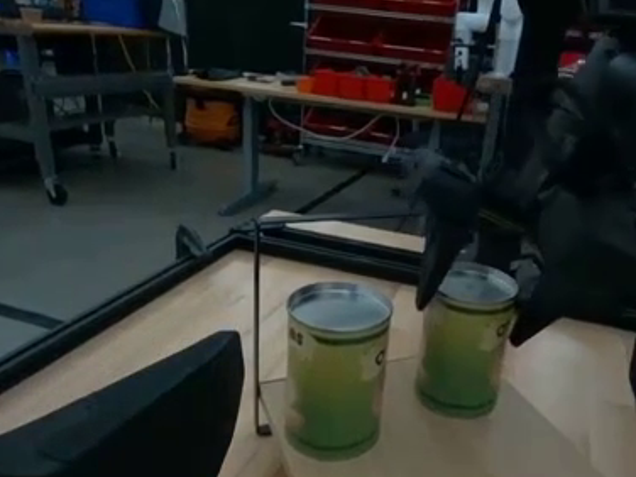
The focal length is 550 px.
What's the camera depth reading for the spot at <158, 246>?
311.1 cm
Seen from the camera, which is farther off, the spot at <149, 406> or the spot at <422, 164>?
the spot at <422, 164>
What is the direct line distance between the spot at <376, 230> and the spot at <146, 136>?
504.9 cm
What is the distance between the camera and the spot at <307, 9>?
471.6 cm
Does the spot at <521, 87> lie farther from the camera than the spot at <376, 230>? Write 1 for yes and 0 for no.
0
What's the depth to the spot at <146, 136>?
556.0 cm
